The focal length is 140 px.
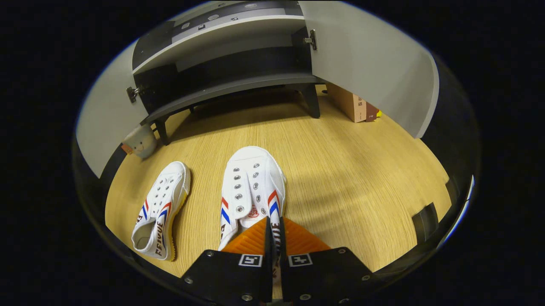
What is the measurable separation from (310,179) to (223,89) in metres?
0.27

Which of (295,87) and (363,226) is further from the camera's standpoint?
(295,87)

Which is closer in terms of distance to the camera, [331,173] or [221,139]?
[331,173]

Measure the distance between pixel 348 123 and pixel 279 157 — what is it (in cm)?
22.8

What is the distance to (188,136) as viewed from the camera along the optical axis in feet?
1.20

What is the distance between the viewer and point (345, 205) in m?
0.17

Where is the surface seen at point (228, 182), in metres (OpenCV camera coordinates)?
(-0.059, 0.039, 0.168)

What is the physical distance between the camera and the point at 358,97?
10.38 inches

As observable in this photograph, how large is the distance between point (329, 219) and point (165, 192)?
0.840ft

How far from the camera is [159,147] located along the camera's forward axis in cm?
35.5

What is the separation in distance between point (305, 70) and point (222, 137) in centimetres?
32.6

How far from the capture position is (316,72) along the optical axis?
0.721 feet

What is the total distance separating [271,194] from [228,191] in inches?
2.15

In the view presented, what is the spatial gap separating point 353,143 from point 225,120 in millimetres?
371

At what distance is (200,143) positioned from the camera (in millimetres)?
325

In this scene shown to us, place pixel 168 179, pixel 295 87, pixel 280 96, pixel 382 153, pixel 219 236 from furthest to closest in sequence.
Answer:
pixel 280 96
pixel 295 87
pixel 382 153
pixel 168 179
pixel 219 236

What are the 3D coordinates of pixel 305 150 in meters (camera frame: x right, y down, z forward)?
(0.063, -0.014, 0.263)

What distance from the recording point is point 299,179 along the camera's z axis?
0.21 m

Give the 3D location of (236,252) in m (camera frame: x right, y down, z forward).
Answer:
(-0.027, 0.081, 0.074)

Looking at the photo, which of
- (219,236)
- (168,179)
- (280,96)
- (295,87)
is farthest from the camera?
(280,96)

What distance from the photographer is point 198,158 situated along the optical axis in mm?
281

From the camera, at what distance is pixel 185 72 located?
1.258ft

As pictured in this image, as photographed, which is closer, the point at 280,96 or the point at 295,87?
the point at 295,87
